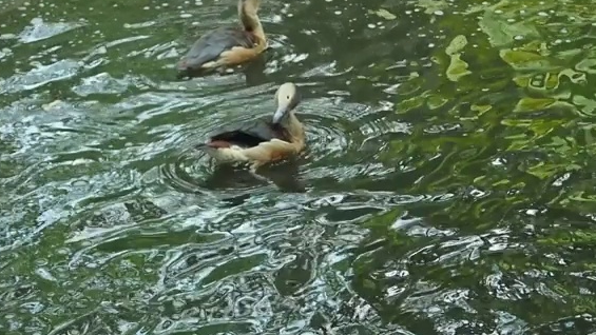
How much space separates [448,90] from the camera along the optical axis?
22.7 ft

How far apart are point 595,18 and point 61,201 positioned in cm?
489

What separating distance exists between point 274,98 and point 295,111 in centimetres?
19

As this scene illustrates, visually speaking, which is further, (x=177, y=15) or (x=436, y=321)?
(x=177, y=15)

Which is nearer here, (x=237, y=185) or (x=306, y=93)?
(x=237, y=185)

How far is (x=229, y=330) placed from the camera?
4512mm

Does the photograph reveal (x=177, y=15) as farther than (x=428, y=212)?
Yes

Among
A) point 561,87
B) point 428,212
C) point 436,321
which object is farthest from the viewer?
point 561,87

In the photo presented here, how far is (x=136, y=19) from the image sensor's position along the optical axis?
859 cm

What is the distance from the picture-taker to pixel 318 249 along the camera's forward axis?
16.8 feet

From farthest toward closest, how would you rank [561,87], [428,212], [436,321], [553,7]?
[553,7]
[561,87]
[428,212]
[436,321]

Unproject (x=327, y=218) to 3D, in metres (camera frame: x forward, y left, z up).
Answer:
(5.37, -0.17, -0.29)

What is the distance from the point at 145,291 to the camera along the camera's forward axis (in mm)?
4824

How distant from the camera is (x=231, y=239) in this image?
17.1 feet

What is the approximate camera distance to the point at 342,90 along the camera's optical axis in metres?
7.02

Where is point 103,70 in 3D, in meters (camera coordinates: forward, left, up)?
(7.59, 1.55, 0.78)

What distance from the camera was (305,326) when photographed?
14.8ft

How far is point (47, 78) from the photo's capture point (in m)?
7.46

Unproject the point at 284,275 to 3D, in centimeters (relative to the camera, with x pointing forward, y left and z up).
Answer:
(490, 7, -56)

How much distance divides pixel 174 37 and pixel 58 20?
119 cm

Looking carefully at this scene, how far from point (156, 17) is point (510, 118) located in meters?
3.65

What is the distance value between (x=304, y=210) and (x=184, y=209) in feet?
2.32

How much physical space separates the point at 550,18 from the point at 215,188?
151 inches
